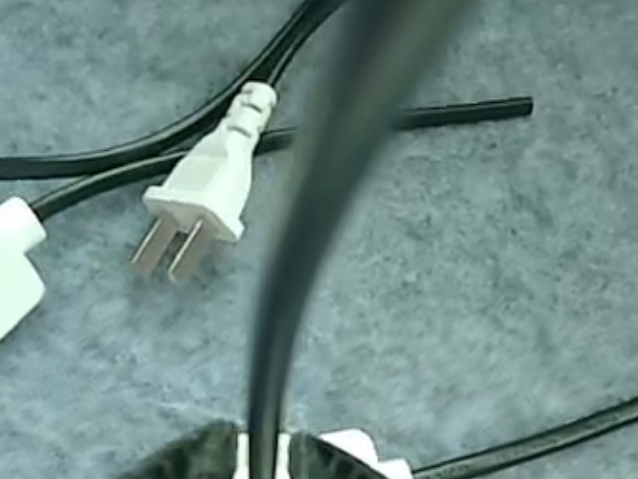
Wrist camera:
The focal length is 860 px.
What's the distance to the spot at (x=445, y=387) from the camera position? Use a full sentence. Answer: In camera coordinates, the spot at (x=445, y=387) has a depth of 20.0 cm.
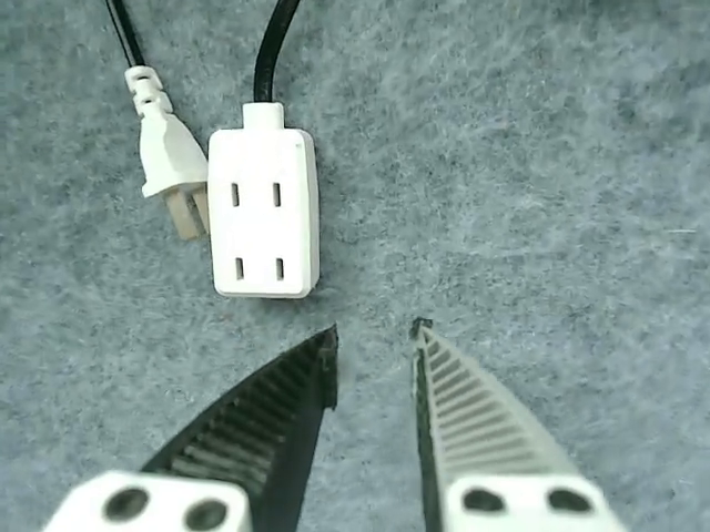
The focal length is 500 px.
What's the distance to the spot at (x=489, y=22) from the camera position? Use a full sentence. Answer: In camera coordinates, the spot at (x=489, y=22) has a depth of 13.9 cm.
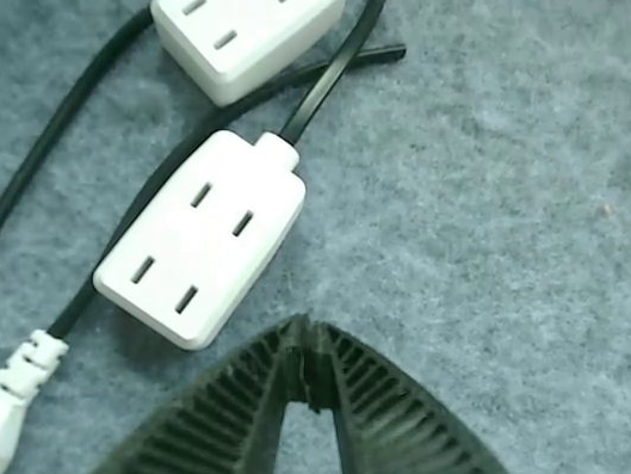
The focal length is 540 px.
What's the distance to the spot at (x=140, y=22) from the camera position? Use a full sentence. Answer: In camera coordinates, the spot at (x=140, y=22) has a depth of 15.4 cm.
